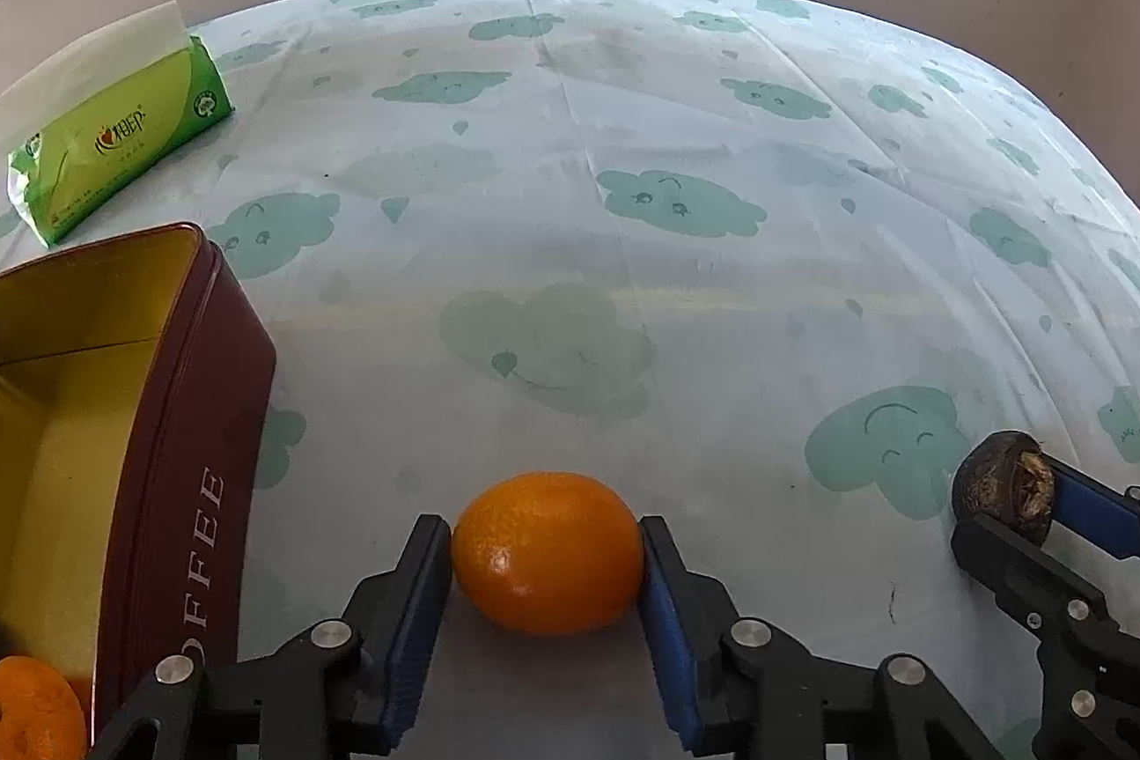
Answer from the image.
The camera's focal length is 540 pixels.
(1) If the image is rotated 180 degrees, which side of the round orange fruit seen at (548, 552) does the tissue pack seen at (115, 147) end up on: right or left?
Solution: right
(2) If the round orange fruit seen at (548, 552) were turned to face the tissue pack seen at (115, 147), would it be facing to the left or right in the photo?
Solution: left
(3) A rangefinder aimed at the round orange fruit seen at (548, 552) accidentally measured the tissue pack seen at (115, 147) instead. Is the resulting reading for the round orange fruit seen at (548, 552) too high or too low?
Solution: too high
